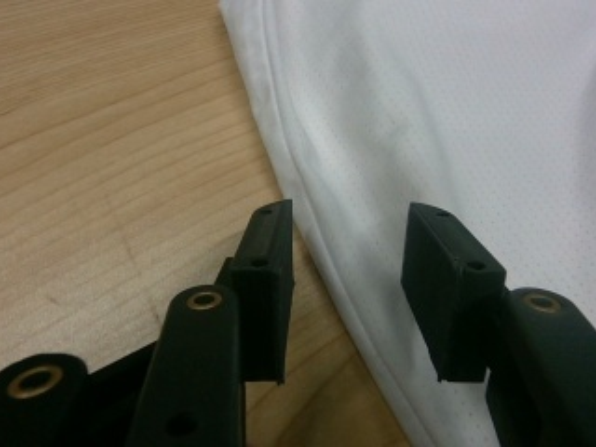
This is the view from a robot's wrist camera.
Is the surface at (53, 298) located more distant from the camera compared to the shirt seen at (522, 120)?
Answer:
No
